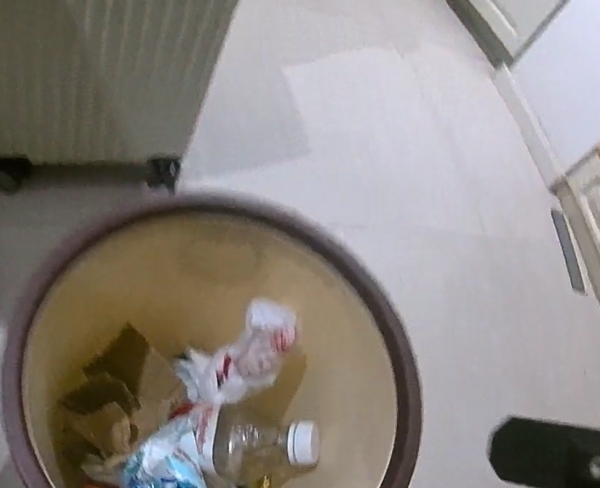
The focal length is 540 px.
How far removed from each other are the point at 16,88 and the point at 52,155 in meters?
0.167

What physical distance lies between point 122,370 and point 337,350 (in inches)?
6.89

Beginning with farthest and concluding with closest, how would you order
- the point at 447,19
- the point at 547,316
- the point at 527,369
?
the point at 447,19 → the point at 547,316 → the point at 527,369

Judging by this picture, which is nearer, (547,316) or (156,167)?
(156,167)

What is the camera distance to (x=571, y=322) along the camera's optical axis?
1.243 m

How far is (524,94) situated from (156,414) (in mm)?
1608

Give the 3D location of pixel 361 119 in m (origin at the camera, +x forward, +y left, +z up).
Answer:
(1.288, -0.154, 0.305)

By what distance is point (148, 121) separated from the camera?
823mm

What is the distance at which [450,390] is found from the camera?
979mm

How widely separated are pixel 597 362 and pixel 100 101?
1.250 m

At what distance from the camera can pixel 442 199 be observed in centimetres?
125.2

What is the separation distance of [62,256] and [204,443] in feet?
0.611

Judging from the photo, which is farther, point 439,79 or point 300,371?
point 439,79

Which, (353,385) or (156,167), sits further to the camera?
(156,167)

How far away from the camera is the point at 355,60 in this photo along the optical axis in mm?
1426

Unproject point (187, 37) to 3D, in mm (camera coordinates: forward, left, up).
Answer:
(698, 137, 290)

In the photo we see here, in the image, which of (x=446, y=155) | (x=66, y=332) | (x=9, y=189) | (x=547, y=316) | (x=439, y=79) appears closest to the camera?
(x=66, y=332)

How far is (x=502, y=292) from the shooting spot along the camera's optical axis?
1.181m

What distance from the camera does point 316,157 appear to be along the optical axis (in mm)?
1153

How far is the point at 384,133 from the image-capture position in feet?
4.248

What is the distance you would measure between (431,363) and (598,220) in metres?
0.758

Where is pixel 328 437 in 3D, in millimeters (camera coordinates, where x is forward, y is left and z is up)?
(380, -24, -140)

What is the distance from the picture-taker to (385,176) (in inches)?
47.66
